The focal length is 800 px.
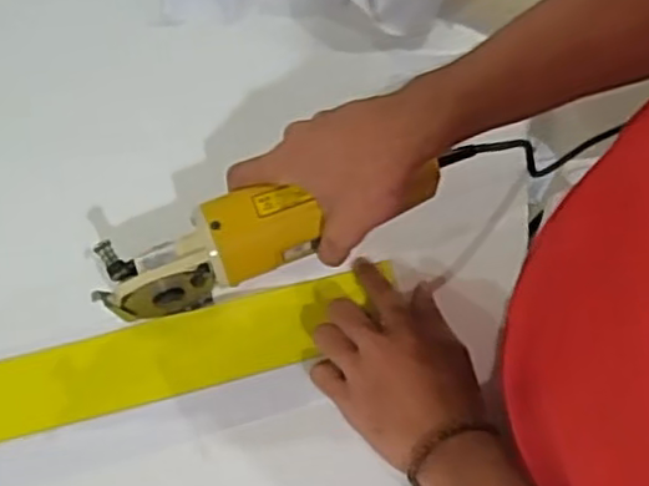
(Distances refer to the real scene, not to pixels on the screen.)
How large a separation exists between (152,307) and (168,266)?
48 millimetres

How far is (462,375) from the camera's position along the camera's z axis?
554 millimetres

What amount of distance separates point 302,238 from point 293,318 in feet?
0.279

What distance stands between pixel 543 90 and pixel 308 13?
305 millimetres

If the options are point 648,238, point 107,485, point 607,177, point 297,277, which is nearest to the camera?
point 648,238

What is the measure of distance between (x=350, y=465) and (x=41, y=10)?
1.575ft

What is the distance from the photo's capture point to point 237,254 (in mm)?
532

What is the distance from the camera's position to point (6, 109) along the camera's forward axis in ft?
2.193

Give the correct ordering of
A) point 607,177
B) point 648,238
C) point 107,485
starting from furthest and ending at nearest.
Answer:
point 107,485 → point 607,177 → point 648,238

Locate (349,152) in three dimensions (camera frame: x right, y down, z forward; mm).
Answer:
(14, -56, 508)

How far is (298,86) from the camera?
2.260 ft

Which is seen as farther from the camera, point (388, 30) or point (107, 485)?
point (388, 30)

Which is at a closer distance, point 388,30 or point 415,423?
point 415,423

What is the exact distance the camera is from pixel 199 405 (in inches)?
22.11

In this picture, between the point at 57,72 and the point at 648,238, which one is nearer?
the point at 648,238

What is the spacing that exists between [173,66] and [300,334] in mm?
266

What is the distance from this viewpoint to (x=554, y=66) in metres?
0.464

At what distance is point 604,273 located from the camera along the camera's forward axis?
378 millimetres

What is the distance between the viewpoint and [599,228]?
39.2 cm

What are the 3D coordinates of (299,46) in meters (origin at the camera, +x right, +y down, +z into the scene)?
(-0.023, -0.171, 0.703)

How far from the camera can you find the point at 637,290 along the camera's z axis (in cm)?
35.0

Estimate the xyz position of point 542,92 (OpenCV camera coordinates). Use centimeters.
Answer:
(12.1, -8.5, 47.2)

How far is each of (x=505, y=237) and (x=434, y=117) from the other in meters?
0.188
